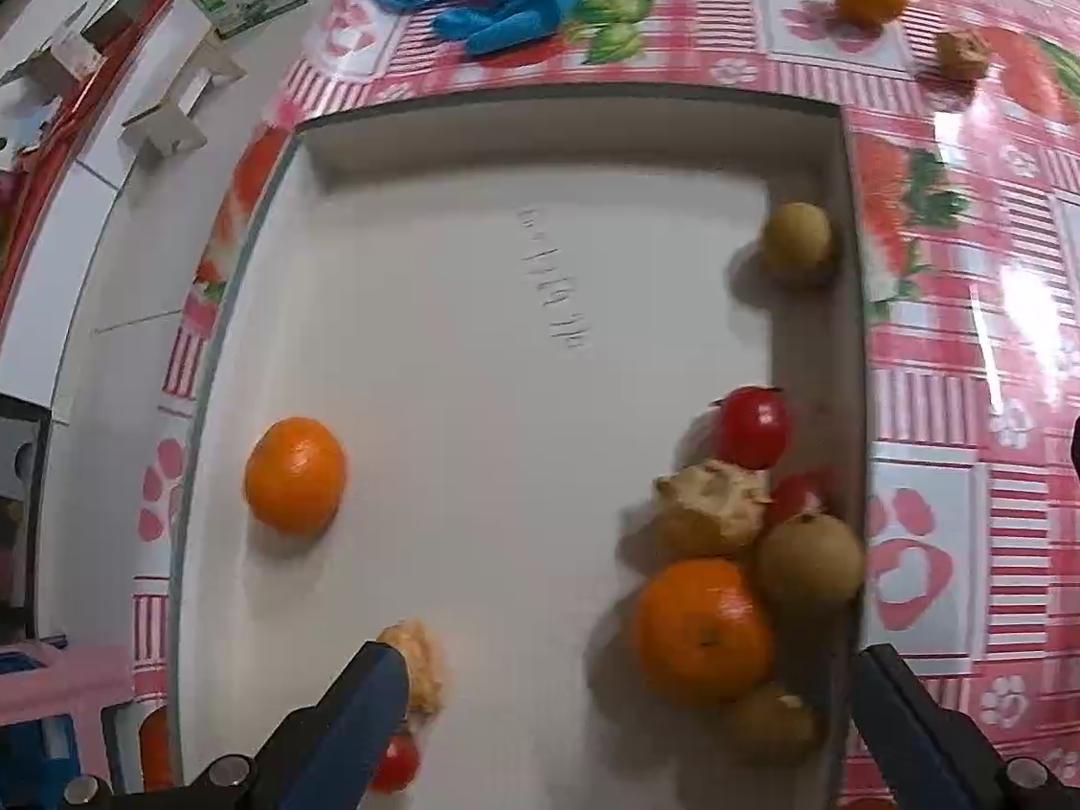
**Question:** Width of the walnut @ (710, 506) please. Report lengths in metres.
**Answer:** Around 0.029 metres, I'd say.

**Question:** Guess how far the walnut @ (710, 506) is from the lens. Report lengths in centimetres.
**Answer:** Close to 14.7 centimetres.

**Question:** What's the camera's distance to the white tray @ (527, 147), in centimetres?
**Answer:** Roughly 19.4 centimetres from the viewpoint.

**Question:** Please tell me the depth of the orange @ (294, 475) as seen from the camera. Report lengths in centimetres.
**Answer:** Roughly 15.7 centimetres from the viewpoint.

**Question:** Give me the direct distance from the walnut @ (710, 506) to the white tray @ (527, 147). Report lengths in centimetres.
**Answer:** approx 15.2 centimetres

